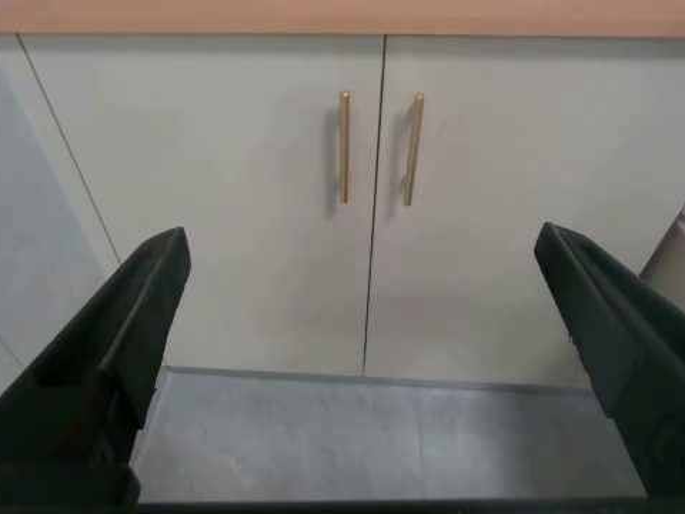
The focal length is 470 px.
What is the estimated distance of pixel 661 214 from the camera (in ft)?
2.073

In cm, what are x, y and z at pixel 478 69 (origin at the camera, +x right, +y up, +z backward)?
(14.6, 20.2, -50.5)

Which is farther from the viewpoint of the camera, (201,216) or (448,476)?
(448,476)

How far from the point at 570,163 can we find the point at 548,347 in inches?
15.34

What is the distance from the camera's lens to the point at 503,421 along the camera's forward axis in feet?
3.167

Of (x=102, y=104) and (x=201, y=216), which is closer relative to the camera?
(x=102, y=104)

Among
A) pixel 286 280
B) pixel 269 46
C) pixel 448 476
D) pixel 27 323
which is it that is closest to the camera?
pixel 269 46

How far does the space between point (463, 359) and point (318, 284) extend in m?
0.328

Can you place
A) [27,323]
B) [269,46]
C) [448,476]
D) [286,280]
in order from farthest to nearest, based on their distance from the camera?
1. [448,476]
2. [286,280]
3. [27,323]
4. [269,46]

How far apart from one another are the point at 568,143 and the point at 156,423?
90.6cm

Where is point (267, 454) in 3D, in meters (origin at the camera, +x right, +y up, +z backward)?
(-0.151, -0.395, -0.912)

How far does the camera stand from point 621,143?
1.842ft

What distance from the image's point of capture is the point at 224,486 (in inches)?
34.26

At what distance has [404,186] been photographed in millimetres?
585

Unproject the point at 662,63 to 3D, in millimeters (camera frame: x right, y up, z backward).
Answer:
(340, 205, -497)

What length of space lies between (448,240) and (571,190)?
0.171 meters

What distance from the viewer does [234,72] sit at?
515 millimetres

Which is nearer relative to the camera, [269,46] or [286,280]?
[269,46]

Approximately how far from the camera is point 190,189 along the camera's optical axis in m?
0.626

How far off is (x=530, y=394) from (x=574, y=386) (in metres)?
0.112

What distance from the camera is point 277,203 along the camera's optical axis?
2.090ft

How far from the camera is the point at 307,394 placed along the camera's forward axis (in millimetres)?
1003

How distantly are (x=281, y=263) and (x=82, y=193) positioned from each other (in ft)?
0.984
